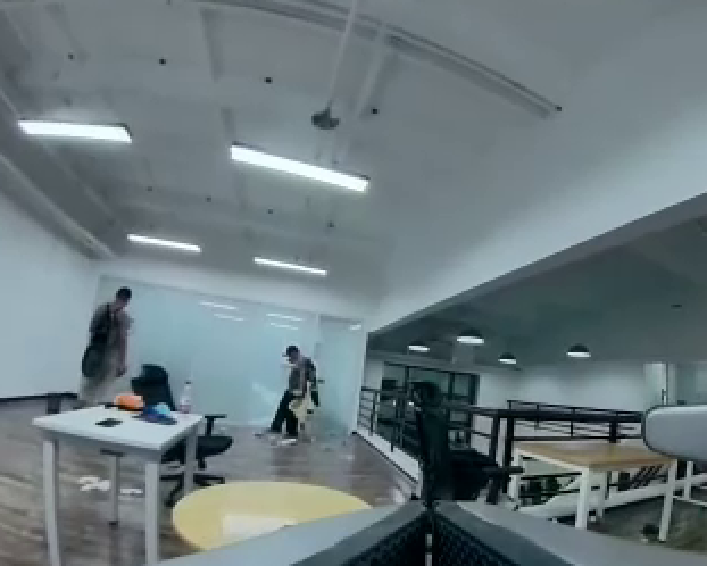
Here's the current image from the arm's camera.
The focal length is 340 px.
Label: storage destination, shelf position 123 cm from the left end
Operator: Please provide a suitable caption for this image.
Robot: Two individuals stand in a bright, sparsely furnished office space beside a railing.
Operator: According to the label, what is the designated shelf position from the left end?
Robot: 123 cm
Operator: Which one is less deep in the scene, the yellow table at (x=255, y=505) or point (x=173, y=207)?
Robot: yellow table at (x=255, y=505)
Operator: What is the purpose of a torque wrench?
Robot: A torque wrench is used to tighten a fastener to a specified torque.
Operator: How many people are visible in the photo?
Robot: Two people are visible in the photo.
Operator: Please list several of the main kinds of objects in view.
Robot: Tables, office chairs, ceiling lights, railings and a bottle.
Operator: Distance from camera to point (x=489, y=135): does it exceed 6 feet?
Robot: yep
